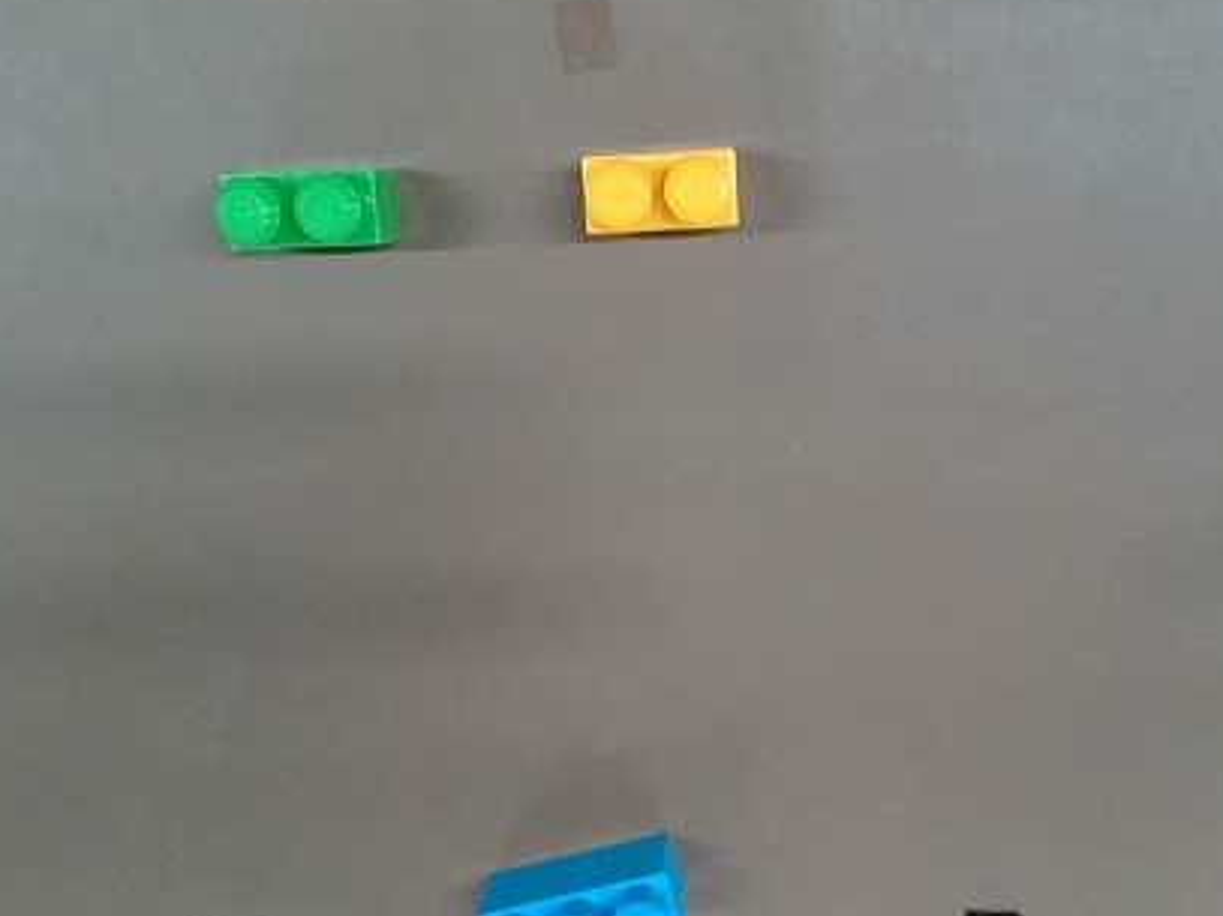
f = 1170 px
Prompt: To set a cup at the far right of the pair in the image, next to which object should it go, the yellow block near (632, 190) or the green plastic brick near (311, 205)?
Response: the yellow block

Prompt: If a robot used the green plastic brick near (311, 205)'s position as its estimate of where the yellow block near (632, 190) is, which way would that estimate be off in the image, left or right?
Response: left

